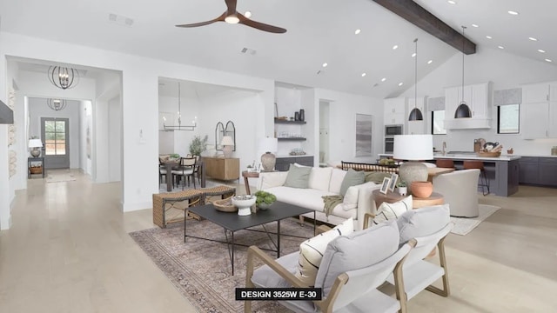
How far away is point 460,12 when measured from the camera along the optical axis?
19.3 feet

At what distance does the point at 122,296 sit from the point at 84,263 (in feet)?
3.30

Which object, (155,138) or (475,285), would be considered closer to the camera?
(475,285)

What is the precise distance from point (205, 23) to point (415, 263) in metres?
3.16

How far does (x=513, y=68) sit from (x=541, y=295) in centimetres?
811

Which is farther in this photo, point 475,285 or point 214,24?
point 214,24

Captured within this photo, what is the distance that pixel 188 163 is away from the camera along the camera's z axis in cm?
791

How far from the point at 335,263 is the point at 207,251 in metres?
2.32

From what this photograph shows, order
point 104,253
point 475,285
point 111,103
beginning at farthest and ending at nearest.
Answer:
1. point 111,103
2. point 104,253
3. point 475,285

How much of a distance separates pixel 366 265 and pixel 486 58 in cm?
978

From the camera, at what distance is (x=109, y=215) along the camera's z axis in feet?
17.2

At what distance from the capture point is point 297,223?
185 inches

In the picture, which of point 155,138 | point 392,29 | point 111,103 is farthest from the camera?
point 111,103

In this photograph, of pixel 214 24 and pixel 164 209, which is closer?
pixel 164 209

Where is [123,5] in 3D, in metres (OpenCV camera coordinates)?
(-2.18, -2.12, 4.39)

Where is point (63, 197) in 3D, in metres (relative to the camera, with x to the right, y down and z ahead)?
(-4.62, 0.89, 6.72)

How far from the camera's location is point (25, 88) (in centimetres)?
798

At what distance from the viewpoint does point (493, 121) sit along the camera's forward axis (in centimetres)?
888

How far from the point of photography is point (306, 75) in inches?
315

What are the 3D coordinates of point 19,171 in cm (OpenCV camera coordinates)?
(-638, 38, 771)

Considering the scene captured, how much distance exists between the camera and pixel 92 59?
513 cm

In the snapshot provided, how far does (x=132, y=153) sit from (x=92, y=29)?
208cm

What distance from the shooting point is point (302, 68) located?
7.59 metres
